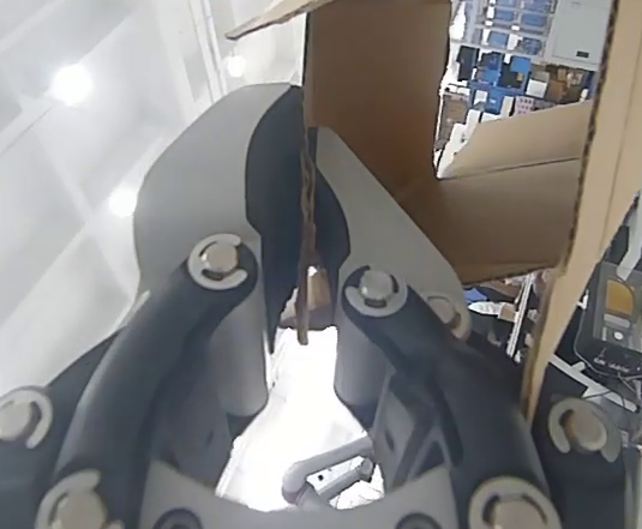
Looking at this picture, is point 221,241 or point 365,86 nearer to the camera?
point 221,241

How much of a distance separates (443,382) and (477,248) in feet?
0.241

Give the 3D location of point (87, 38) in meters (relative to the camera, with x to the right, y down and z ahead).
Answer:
(-2.969, -2.797, 6.731)

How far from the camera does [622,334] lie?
9.748 feet

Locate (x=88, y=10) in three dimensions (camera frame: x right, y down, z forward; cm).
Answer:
(-290.7, -310.6, 654.6)

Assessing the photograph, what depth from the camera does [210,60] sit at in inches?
336.10

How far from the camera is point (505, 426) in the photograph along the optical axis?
0.253ft

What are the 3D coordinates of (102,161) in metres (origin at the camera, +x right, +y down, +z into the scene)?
(-3.051, -1.402, 7.791)

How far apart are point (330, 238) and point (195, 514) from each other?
5.5 centimetres

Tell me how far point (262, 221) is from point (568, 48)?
22.074 ft

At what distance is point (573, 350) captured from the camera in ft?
10.590

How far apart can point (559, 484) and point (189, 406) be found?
0.048 meters

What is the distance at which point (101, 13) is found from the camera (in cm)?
675.9

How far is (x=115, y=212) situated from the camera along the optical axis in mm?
8350

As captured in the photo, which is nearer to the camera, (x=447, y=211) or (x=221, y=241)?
(x=221, y=241)

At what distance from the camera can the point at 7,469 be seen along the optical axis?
0.240 ft

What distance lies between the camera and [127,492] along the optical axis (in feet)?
0.226

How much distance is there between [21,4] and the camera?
5619 mm

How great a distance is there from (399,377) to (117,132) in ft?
27.676

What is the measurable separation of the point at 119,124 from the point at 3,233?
2.101m
